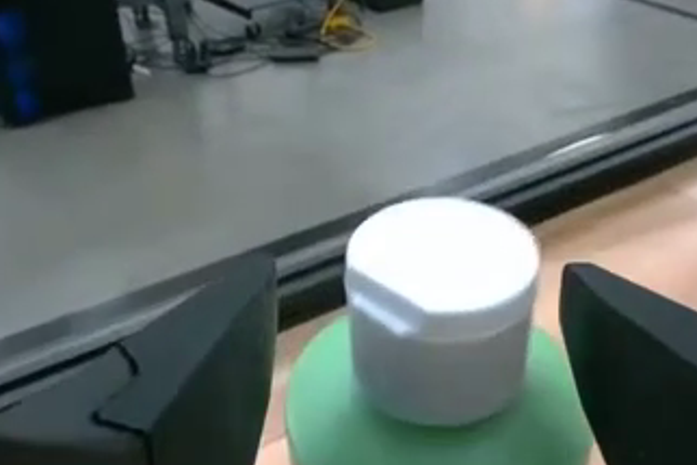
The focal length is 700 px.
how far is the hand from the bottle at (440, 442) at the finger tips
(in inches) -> 0.9
